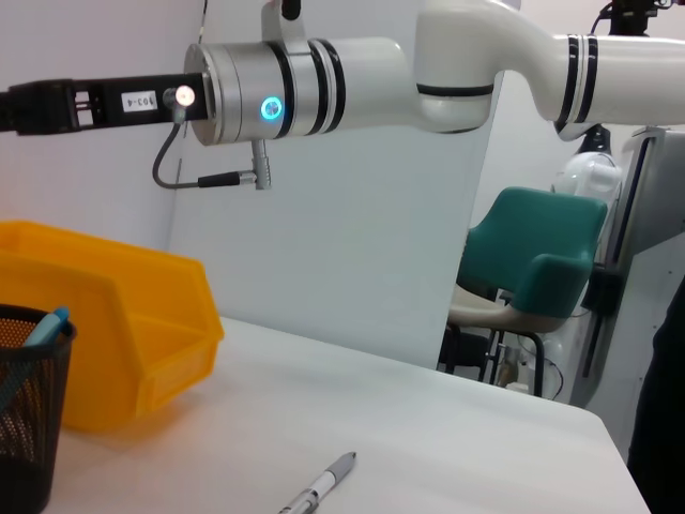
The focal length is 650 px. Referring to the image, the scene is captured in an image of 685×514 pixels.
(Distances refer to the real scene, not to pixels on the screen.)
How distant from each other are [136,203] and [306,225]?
219mm

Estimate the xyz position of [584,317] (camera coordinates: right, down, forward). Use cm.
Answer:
(77.4, 17.9, 203.0)

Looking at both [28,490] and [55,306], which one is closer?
[28,490]

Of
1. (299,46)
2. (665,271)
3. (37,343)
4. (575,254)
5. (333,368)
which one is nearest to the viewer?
(37,343)

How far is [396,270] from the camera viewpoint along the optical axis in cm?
85.6

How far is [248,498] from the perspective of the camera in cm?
43.3

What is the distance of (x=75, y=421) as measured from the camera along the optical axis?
1.563ft

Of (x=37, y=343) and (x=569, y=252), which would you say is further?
(x=569, y=252)

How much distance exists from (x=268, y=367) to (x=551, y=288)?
87.7cm

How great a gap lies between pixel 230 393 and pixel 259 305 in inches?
11.46

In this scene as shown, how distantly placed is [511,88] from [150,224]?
5.968 ft

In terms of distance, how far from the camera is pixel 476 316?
1443mm

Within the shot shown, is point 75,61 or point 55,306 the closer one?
point 55,306

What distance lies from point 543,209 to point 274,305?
1.024 m

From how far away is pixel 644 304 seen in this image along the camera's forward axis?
1911mm

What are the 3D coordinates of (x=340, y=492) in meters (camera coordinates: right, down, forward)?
(0.004, 0.164, 0.461)

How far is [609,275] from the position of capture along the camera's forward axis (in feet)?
6.434

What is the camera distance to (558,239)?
64.59 inches

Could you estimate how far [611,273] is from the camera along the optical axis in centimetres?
195.6

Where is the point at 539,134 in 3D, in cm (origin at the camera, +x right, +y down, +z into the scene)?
(72.7, -44.4, 232.3)

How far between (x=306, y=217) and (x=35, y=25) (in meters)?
0.399

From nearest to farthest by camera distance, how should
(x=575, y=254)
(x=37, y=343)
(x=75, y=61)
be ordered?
(x=37, y=343) → (x=75, y=61) → (x=575, y=254)

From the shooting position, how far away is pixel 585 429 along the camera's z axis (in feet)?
2.343
